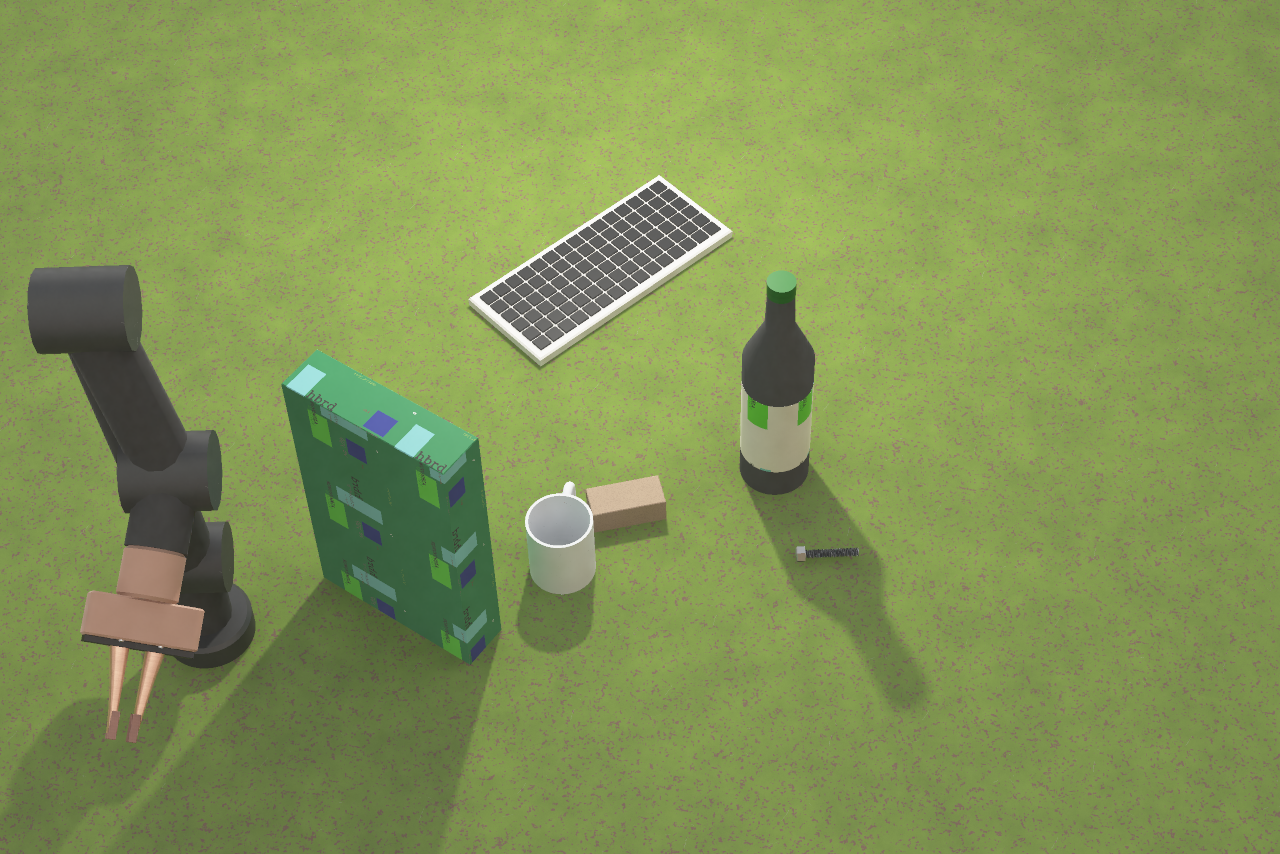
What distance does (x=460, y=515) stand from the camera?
217.3 cm

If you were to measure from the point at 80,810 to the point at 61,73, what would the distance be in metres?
1.100

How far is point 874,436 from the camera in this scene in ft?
8.309

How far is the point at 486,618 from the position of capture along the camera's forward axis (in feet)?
7.654

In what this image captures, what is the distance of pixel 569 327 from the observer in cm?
262.2

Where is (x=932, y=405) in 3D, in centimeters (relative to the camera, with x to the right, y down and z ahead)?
(32.9, -2.4, 255.9)

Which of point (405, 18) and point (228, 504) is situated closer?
point (228, 504)

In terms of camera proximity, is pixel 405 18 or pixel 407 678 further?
pixel 405 18

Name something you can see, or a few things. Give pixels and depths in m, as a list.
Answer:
- bottle (777, 395): 2.353 m
- mug (561, 542): 2.444 m

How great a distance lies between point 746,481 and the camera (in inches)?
98.10

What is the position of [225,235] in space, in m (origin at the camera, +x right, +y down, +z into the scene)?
(-0.501, -0.231, 2.750)

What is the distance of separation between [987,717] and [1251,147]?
91.2cm

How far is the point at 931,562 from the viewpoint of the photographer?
2.422 meters

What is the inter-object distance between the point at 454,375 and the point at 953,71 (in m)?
0.791

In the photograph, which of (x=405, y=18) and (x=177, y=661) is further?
(x=405, y=18)

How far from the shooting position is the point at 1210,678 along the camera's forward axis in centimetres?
232.3

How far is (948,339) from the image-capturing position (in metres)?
2.621

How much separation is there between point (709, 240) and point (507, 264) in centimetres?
24.2
